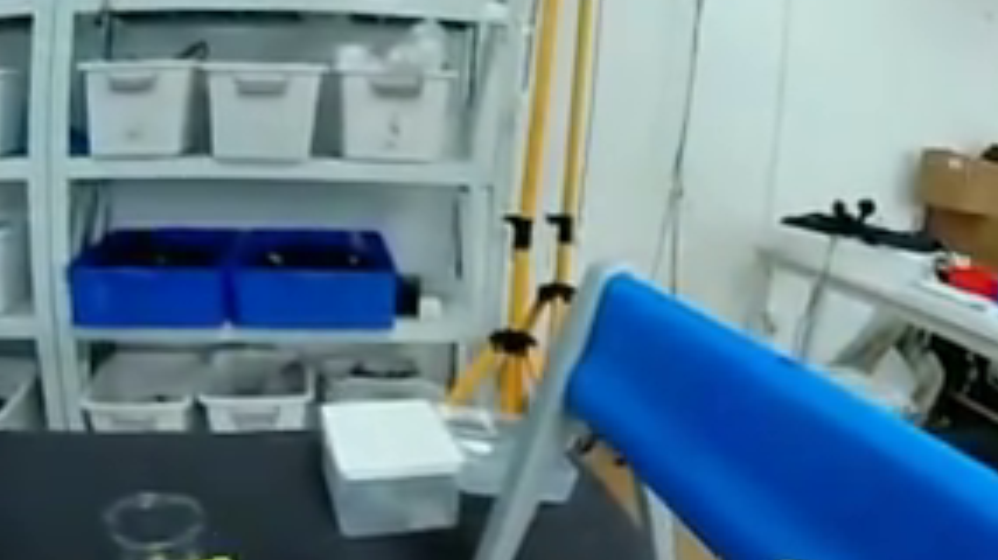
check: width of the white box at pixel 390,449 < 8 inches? Yes.
